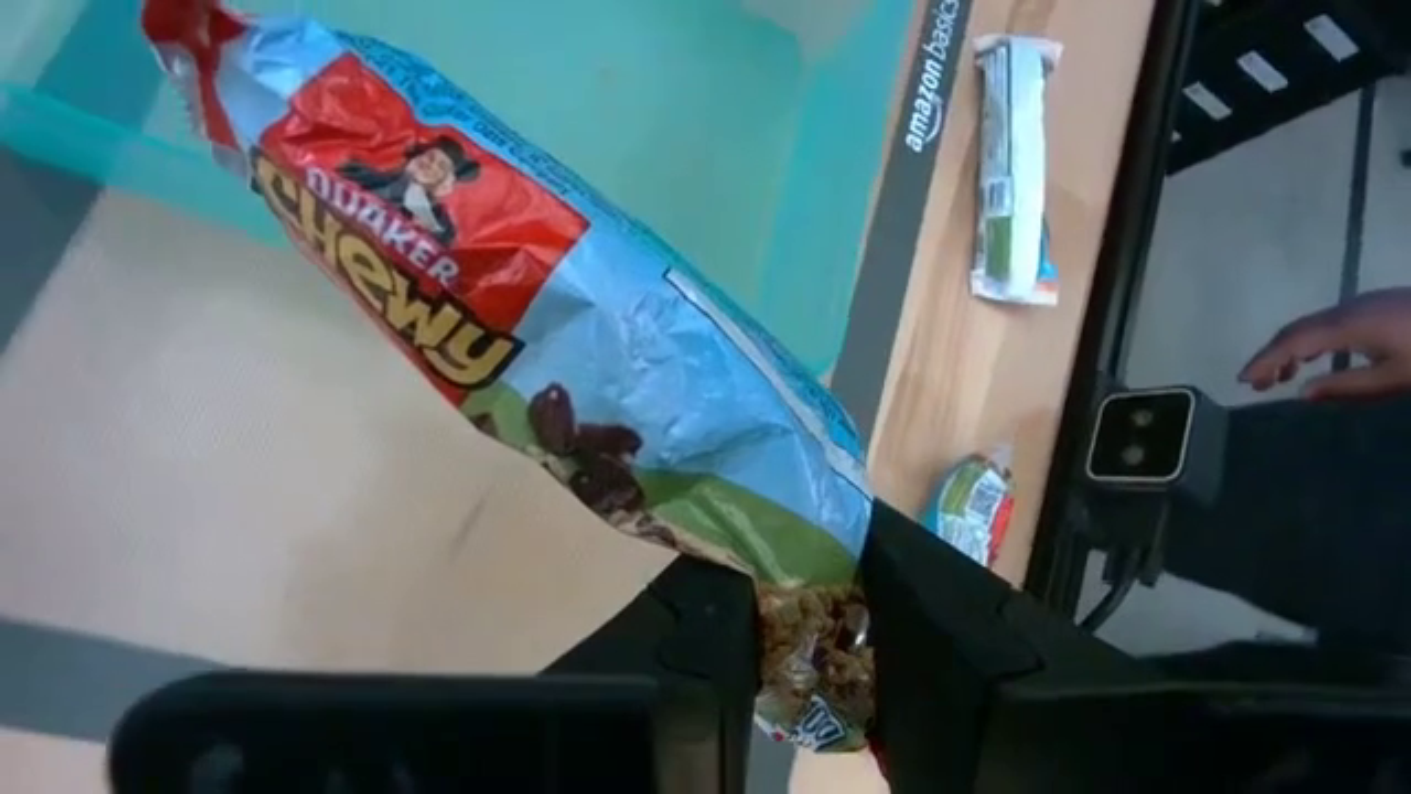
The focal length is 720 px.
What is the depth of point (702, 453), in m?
0.08
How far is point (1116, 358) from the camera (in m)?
0.37
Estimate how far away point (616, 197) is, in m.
0.28
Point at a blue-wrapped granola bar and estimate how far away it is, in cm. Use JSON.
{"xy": [552, 331], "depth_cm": 8.5}
